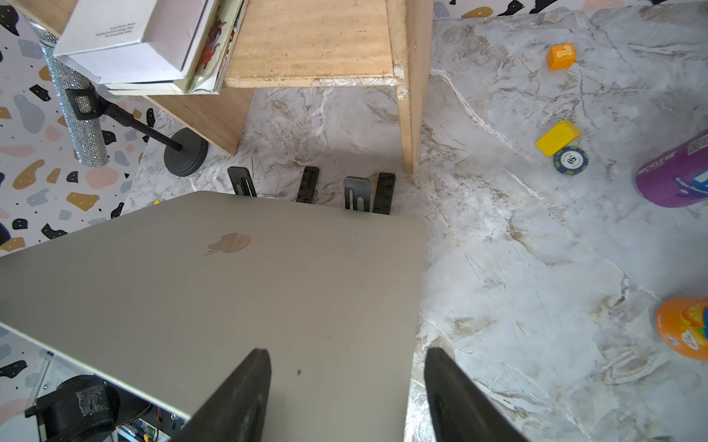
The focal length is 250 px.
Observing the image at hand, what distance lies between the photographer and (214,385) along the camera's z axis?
0.102 m

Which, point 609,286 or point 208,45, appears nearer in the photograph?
point 208,45

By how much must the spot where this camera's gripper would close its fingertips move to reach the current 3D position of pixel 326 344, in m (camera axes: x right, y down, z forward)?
(-0.011, 0.006, 0.025)

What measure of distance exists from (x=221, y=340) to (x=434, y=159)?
0.398 meters

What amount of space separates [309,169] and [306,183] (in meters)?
0.026

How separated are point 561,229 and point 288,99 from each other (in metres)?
0.537

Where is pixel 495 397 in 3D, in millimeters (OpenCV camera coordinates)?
(194, 222, 330)

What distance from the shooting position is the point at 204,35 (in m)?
0.287

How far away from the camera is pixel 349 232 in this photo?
0.231 m

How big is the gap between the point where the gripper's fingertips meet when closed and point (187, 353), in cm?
7.7

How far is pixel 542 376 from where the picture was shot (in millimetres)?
322

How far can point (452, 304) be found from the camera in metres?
0.368

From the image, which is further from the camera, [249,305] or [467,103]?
[467,103]

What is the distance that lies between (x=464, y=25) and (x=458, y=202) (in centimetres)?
32.7

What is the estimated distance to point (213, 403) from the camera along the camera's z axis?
0.066 m

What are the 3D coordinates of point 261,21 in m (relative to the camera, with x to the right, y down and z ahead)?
(-0.106, -0.223, 0.299)

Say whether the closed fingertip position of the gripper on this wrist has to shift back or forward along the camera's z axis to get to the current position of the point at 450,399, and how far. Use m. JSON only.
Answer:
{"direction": "back", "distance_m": 0.022}

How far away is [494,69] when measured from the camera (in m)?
0.432

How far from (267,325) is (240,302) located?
2.6 centimetres

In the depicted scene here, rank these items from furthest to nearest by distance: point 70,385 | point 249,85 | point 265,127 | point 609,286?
1. point 265,127
2. point 70,385
3. point 609,286
4. point 249,85

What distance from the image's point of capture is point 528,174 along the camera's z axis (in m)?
0.379

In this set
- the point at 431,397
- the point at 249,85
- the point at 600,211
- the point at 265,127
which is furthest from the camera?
the point at 265,127

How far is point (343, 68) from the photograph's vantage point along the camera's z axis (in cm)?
25.0

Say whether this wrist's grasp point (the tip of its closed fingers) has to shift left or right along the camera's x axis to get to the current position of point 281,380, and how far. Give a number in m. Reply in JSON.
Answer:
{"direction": "left", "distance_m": 0.029}

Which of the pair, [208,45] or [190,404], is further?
[208,45]

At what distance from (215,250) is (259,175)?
34.5 centimetres

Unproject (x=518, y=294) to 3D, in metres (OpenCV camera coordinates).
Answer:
(0.239, 0.099, 0.349)
